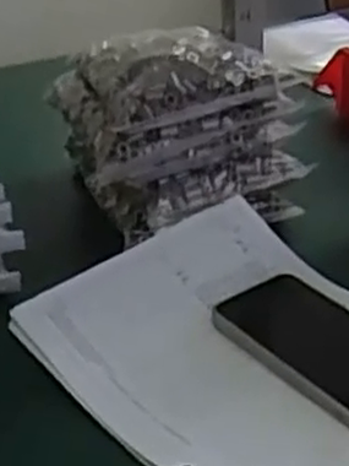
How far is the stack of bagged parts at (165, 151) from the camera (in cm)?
76.4
